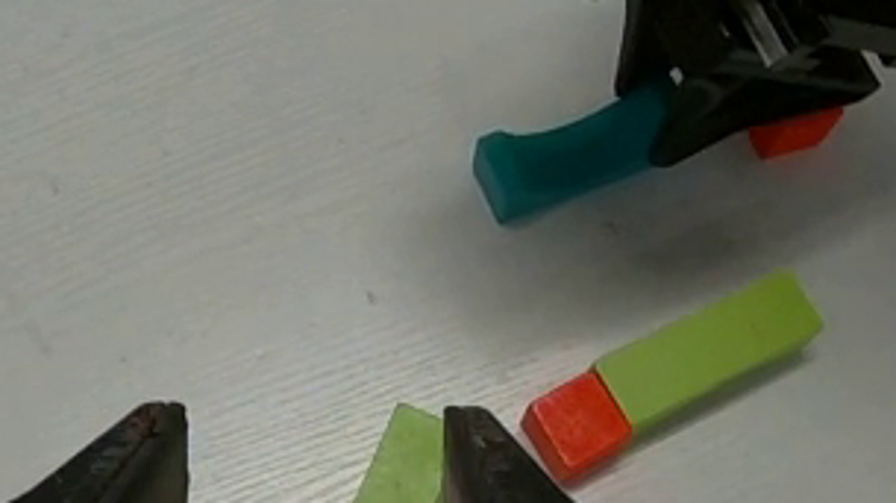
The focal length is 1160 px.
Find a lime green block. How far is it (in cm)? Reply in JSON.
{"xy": [762, 322], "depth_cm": 38.0}
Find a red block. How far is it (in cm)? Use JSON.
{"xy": [580, 425], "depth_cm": 37.1}
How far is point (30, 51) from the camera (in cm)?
45.6
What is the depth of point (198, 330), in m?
0.413
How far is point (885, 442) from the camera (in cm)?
39.0
